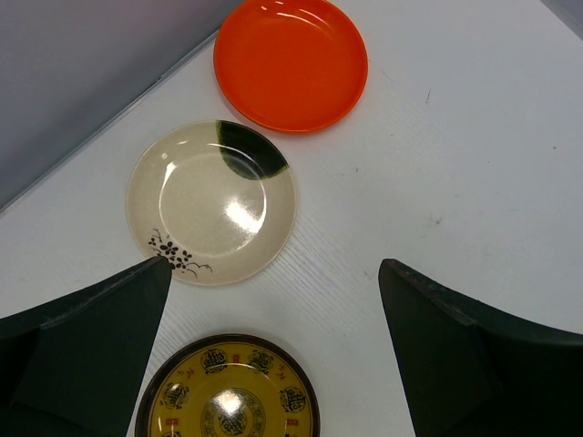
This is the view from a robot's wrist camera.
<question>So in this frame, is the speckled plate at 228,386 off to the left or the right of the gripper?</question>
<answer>Left.</answer>
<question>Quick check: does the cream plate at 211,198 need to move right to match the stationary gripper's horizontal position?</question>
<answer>Yes.</answer>
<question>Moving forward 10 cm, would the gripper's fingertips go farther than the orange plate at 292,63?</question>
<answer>No.</answer>
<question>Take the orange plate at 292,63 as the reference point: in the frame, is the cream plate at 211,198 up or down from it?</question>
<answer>Down.</answer>
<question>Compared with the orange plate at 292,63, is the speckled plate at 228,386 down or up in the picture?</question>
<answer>Down.</answer>
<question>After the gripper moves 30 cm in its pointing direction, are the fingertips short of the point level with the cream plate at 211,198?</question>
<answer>No.</answer>
